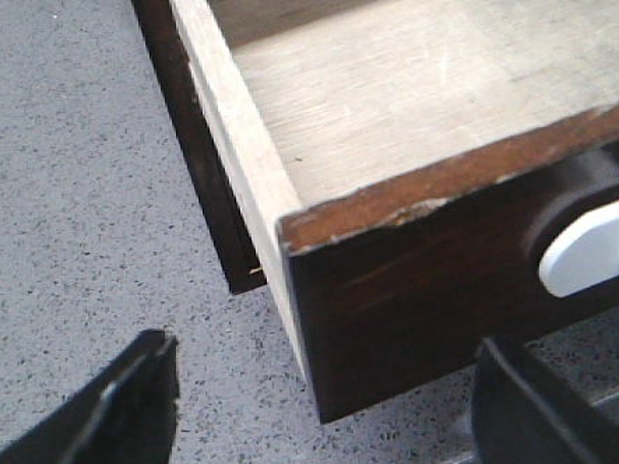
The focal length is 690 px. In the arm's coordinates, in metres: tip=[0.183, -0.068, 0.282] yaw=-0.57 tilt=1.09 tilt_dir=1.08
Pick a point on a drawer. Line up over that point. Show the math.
Drawer: at (436, 256)
Going straight down, the gripper lands: below the image
Gap right in the image ≈ 0.022 m
Gap up in the image ≈ 0.027 m
Image right, in the arm's axes = (cos(yaw), sin(yaw)) = (cos(-0.57), sin(-0.57)) = (0.842, -0.540)
Image up, in the arm's axes = (-sin(yaw), cos(yaw)) = (0.540, 0.842)
Move = gap right × image right + gap up × image up = 0.022 × (0.842, -0.540) + 0.027 × (0.540, 0.842) = (0.033, 0.011) m
New position = tip + move = (0.183, -0.068) + (0.033, 0.011) = (0.216, -0.057) m
Length of the move = √(0.033² + 0.011²) = 0.035 m
Lined up to begin with (within 0.02 m)? 0.035 ≥ 0.02, so no
